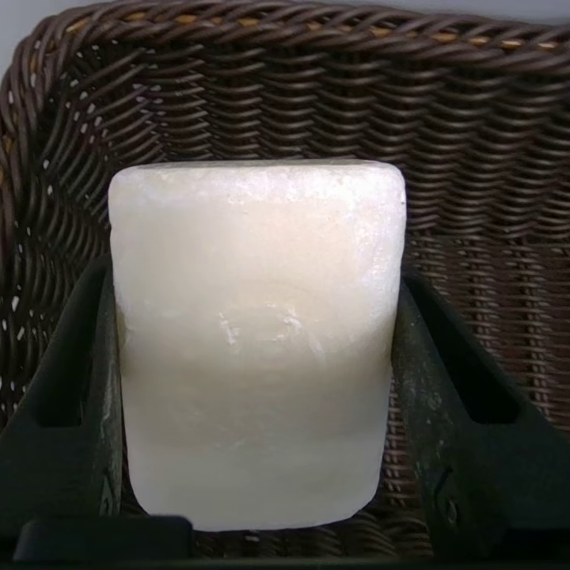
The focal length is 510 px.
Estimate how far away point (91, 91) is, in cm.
17.5
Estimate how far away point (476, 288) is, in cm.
23.6
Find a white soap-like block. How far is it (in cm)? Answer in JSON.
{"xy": [256, 244], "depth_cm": 13.1}
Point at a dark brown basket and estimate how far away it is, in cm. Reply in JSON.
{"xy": [545, 125], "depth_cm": 18.1}
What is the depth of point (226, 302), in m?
0.134
